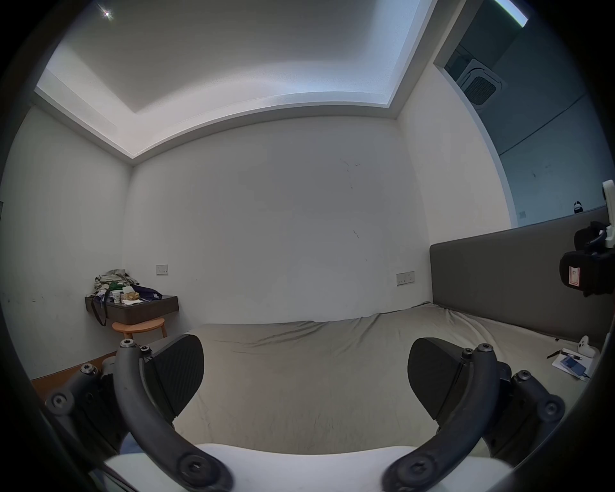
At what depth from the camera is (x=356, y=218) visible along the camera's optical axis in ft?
4.613

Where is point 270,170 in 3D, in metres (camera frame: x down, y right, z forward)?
(-0.659, -0.319, 1.459)

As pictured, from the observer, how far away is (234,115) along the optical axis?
4.472ft

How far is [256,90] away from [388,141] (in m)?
1.479

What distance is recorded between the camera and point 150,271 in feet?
4.542

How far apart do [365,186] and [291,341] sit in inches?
51.12

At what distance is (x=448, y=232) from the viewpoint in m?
1.115

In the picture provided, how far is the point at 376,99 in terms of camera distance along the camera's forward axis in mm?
1397

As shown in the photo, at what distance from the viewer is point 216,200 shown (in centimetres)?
143.9

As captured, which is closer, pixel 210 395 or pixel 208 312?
pixel 210 395

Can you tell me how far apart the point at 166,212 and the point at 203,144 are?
2.609 feet

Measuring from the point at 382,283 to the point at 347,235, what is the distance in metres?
0.477

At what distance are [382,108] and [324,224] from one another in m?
1.346

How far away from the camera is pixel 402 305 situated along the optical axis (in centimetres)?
133.1

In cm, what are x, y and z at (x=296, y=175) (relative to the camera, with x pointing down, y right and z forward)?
(-60.0, -9.6, 145.0)

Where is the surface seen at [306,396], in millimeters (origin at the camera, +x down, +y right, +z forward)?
(518, -7, 493)

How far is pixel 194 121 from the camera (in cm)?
140.6

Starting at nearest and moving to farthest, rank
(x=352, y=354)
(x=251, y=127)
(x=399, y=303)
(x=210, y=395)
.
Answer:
1. (x=210, y=395)
2. (x=352, y=354)
3. (x=399, y=303)
4. (x=251, y=127)

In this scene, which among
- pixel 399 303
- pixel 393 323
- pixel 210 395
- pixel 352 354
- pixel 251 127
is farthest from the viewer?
pixel 251 127

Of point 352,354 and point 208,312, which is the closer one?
point 352,354

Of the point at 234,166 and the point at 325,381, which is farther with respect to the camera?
the point at 234,166

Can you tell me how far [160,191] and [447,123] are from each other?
2646mm

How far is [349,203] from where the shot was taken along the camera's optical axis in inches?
55.84
